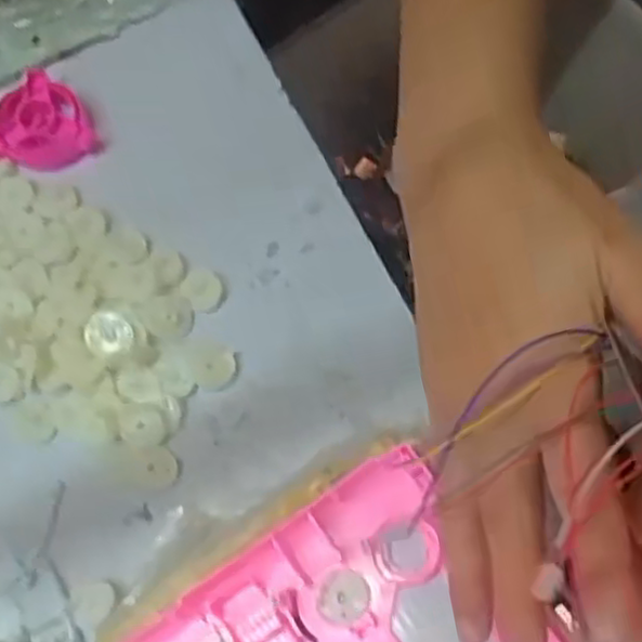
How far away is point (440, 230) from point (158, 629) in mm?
202

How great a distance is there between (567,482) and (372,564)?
0.448 ft

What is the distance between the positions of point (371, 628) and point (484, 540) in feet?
0.317

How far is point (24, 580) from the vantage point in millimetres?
371

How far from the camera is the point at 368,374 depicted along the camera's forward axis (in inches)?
15.76

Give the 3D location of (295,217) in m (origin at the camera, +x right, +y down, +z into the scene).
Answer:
(-0.011, -0.052, 0.442)

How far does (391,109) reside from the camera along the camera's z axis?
2.704 feet

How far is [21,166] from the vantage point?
1.560 ft

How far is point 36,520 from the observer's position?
1.263ft

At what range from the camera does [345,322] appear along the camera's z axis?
414 millimetres

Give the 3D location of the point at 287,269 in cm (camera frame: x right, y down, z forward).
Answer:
(-1.5, -2.3, 42.8)

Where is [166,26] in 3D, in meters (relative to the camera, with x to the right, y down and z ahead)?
(-0.084, -0.163, 0.508)

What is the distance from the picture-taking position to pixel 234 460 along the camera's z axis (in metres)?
0.384

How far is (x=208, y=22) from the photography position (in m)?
0.509

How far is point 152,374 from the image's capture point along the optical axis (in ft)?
1.338
